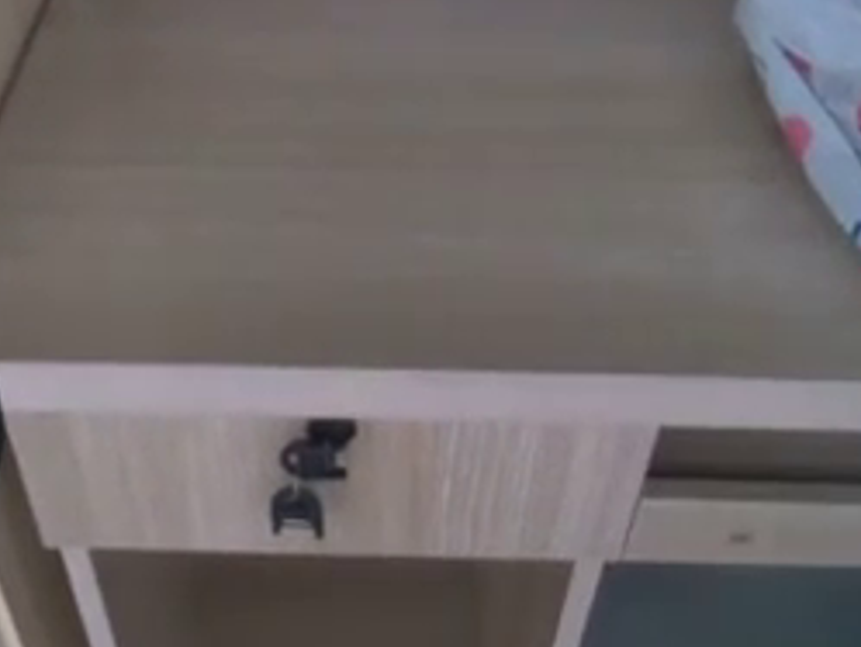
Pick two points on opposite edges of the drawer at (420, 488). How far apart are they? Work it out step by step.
Actual size ~ 28.4 cm
Edge pixels: (24, 480), (636, 493)
Apparent size = sqrt((636 - 24)**2 + (493 - 480)**2) = 612 px
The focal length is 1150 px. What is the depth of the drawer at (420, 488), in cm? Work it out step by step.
Depth = focal length * actual size / apparent size = 1150 * 28.4 / 612 = 53.4 cm
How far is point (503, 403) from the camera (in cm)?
46.5
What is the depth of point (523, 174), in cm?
54.5
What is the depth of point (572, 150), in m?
0.558
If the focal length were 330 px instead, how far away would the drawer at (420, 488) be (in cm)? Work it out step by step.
Depth = focal length * actual size / apparent size = 330 * 28.4 / 612 = 15.3 cm
